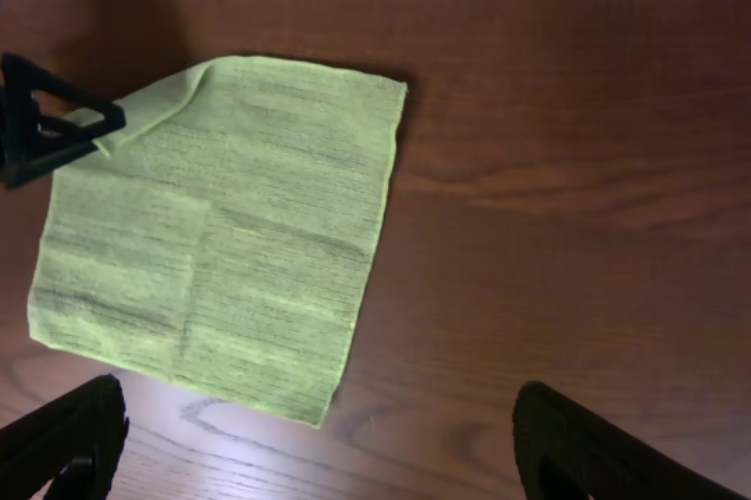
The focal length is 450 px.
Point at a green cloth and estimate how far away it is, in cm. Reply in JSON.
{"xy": [213, 227], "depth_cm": 40.3}
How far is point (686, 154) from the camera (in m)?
0.355
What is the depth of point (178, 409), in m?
0.412
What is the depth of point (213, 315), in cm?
40.5
